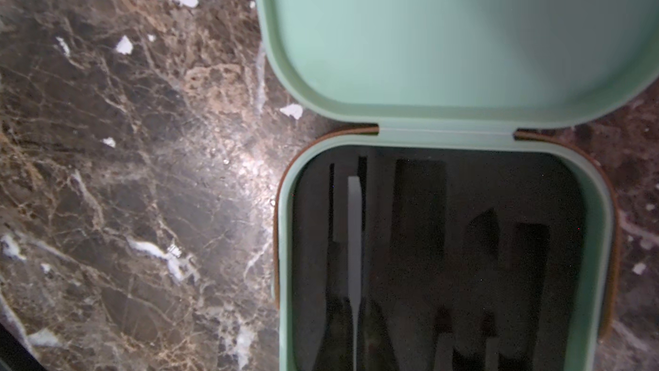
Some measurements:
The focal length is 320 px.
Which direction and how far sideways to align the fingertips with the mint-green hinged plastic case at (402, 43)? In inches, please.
Right by 0.7 inches

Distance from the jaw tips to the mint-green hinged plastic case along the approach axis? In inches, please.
1.8 inches

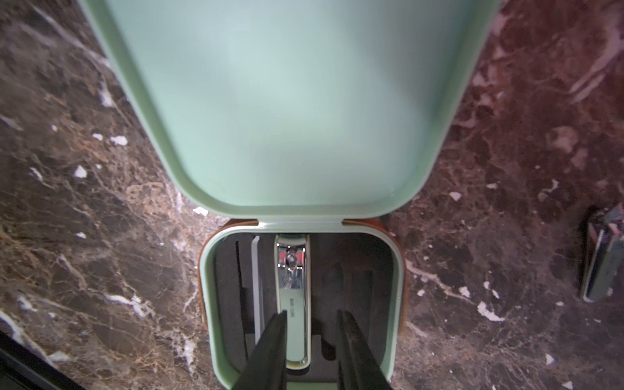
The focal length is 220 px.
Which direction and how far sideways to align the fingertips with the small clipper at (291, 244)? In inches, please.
Left by 0.4 inches

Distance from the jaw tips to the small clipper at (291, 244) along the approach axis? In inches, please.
1.2 inches

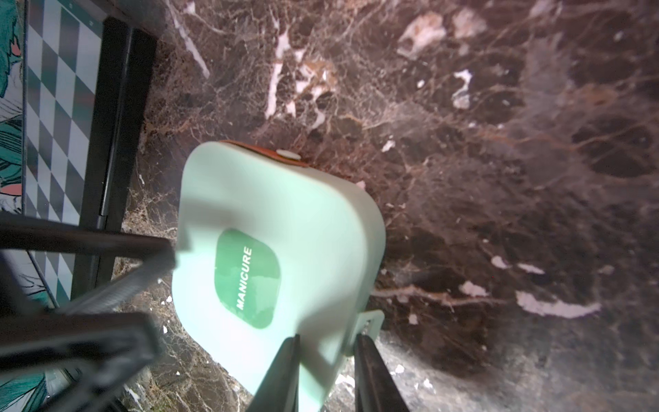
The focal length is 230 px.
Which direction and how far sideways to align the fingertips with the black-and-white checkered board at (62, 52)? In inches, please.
Left by 7.6 inches

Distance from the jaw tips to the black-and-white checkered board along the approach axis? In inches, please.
5.3 inches

